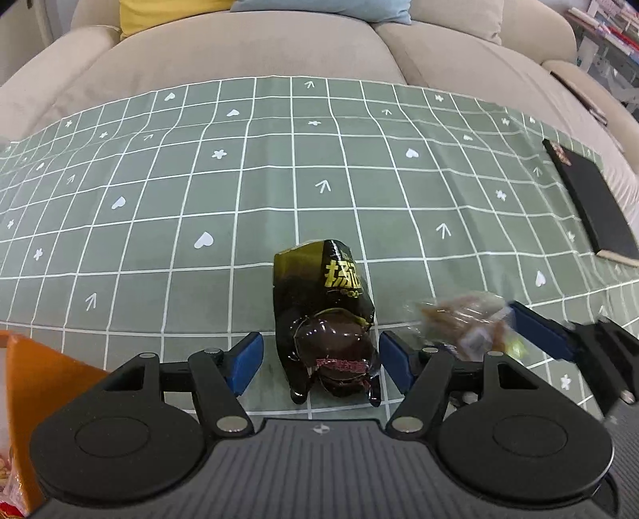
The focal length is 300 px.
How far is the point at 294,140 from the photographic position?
27.3 cm

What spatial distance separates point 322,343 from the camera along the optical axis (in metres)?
0.132

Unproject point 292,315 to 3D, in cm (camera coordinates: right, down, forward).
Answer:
(-1.3, 2.2, 13.5)

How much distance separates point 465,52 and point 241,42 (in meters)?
0.466

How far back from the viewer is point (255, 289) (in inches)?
7.68

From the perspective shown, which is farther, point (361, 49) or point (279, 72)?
point (361, 49)

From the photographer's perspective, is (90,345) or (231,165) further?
(231,165)

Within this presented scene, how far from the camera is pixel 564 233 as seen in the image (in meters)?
0.246

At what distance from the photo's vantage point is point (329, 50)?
39.2 centimetres

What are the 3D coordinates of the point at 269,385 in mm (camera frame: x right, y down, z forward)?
(-30, 71, 166)

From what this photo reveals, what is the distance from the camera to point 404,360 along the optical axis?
0.343 feet

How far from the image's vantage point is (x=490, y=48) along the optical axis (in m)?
0.519

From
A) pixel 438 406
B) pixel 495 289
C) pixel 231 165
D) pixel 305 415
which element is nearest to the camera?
pixel 438 406

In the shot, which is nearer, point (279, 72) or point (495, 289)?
point (495, 289)

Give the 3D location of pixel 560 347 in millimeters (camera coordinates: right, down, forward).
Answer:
(130, 44, 118)

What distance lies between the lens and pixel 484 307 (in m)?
0.149

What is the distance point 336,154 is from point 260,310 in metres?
0.164

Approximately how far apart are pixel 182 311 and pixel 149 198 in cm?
11.7

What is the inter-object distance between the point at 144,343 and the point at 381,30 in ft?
2.349

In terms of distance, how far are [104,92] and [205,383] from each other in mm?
512

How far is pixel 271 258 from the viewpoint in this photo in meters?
0.207

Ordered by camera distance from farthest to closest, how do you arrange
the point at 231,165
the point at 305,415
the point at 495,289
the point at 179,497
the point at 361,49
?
the point at 361,49
the point at 231,165
the point at 495,289
the point at 305,415
the point at 179,497

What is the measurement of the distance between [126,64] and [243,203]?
47.1cm
